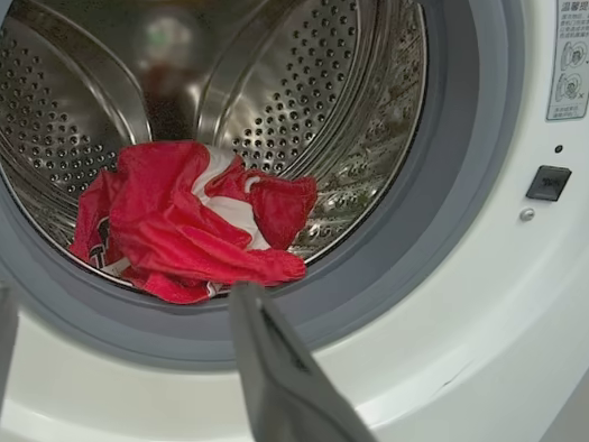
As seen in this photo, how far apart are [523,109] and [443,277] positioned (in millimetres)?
111

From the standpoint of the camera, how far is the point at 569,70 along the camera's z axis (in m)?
0.33

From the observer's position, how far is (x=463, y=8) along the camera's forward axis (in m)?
0.30

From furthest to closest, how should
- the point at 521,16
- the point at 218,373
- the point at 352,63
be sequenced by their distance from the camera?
the point at 352,63, the point at 218,373, the point at 521,16

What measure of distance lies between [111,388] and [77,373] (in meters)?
0.03

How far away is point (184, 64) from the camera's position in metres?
0.57

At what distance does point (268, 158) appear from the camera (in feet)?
2.10

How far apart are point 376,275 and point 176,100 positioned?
12.85 inches

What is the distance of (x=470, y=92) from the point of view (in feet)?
1.06

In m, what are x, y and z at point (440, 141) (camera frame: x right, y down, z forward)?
(0.083, -0.047, 0.356)

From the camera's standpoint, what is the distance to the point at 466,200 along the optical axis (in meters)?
0.35

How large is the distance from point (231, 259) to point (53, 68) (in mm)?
294

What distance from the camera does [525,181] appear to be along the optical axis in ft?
1.18

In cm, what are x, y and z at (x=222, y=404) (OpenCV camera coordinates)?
(-4.9, 12.9, 38.6)

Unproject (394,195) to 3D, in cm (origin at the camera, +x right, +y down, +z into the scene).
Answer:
(6.2, -1.6, 38.7)

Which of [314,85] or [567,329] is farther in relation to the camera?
[314,85]

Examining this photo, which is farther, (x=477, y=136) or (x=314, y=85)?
(x=314, y=85)

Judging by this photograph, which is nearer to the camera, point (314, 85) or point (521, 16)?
point (521, 16)

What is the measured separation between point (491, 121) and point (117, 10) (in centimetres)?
36.6

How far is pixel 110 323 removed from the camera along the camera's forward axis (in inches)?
13.22

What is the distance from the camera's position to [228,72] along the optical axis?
1.943 ft

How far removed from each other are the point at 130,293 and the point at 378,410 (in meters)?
0.19

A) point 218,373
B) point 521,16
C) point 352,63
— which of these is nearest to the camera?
point 521,16
